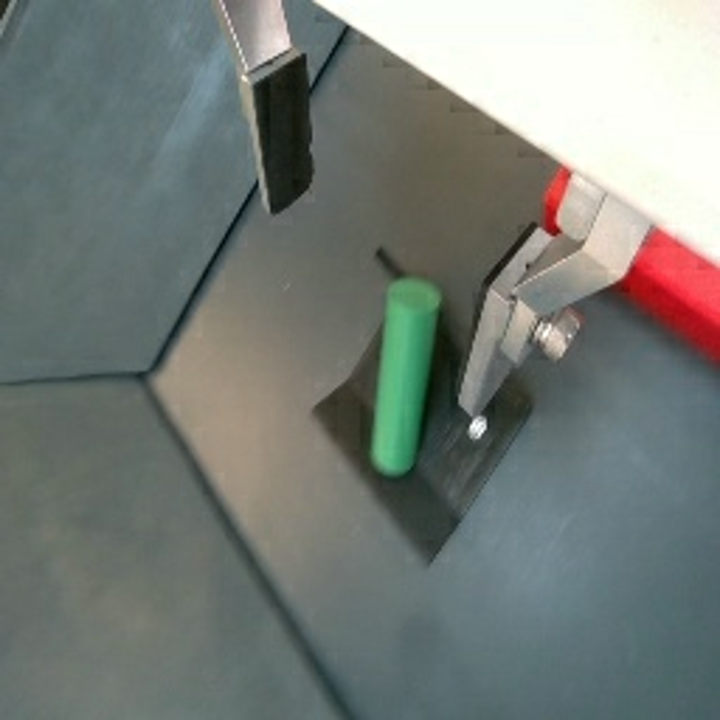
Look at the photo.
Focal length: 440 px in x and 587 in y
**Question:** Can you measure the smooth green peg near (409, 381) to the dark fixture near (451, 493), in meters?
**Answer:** 0.083 m

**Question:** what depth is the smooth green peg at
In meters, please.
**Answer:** 0.279 m

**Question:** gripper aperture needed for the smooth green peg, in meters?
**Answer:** 0.033 m

